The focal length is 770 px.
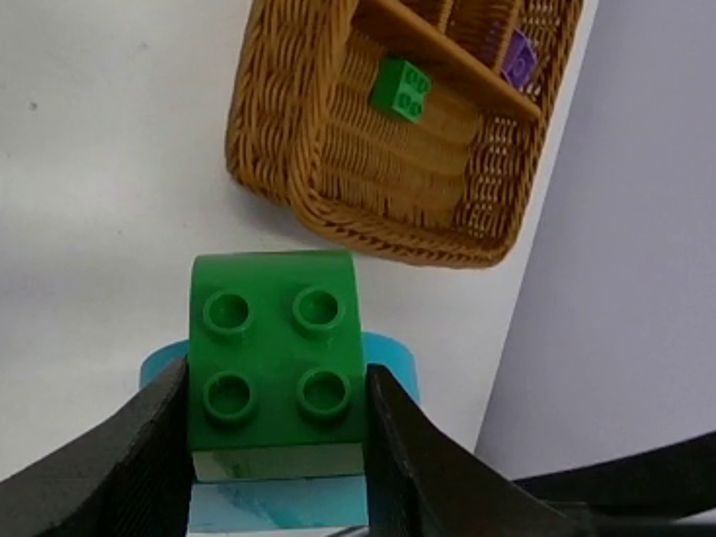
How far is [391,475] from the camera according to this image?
96mm

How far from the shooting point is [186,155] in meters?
0.393

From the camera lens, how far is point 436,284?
66.0 cm

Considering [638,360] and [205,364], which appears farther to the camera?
[638,360]

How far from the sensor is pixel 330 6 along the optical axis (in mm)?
372

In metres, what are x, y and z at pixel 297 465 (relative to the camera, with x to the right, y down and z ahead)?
(-0.011, 0.036, 0.138)

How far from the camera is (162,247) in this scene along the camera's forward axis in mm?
397

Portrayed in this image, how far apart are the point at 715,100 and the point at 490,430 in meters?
0.420

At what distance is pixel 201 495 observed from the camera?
0.147m

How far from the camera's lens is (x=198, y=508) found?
0.154 meters

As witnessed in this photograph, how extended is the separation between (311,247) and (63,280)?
18.6 cm

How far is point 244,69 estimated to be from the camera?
0.403 meters

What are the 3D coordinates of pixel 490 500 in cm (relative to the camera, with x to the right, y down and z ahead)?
(1.4, 2.5, 8.2)

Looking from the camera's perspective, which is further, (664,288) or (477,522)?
(664,288)

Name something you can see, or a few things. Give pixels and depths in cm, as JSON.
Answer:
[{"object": "green lego", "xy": [272, 334], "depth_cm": 14.0}, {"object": "purple brick", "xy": [519, 57], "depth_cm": 57.1}, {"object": "wicker tray", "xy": [334, 178], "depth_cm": 48.7}]

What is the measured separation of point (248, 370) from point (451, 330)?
23.06 inches

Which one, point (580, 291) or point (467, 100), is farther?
point (580, 291)

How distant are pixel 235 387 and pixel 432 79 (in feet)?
1.493
